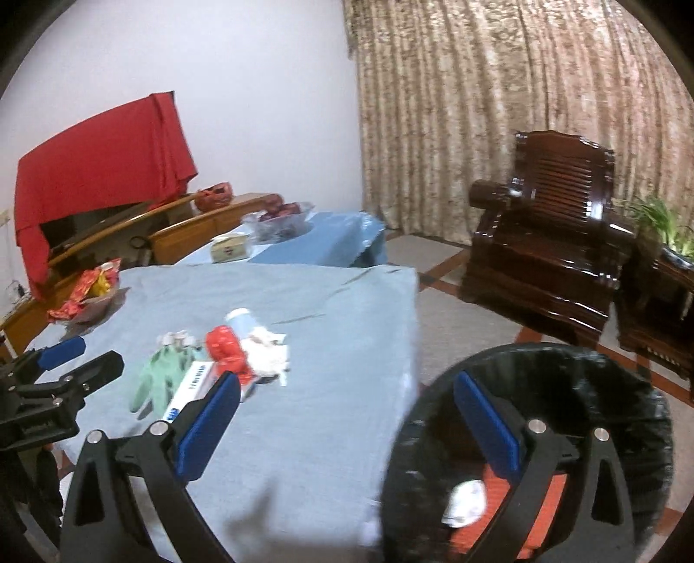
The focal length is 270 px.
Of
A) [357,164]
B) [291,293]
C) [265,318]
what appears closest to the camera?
[265,318]

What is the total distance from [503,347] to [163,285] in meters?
0.825

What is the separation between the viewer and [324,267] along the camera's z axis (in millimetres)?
605

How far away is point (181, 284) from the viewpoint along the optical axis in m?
0.632

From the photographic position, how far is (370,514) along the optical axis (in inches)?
6.34

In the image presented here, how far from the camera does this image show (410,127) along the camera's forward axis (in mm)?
1920

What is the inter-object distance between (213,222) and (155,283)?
79.1 centimetres

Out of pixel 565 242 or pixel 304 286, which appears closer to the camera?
pixel 304 286

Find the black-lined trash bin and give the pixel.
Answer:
[607,368]

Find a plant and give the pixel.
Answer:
(664, 225)

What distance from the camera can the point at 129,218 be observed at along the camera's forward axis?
1.066m

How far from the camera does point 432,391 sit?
25.5 centimetres

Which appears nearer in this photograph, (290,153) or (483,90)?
(483,90)

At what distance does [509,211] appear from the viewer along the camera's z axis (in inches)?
51.34

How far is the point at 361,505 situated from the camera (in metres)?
0.168

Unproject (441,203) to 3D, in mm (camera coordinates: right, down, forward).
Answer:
(798, -779, 2058)

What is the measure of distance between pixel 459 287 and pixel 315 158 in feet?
5.310

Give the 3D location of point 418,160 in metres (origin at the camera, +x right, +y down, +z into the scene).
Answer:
(0.611, -1.165, 2.025)

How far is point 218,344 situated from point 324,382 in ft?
0.456

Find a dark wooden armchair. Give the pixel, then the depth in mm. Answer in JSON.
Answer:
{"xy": [555, 243], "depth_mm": 1085}
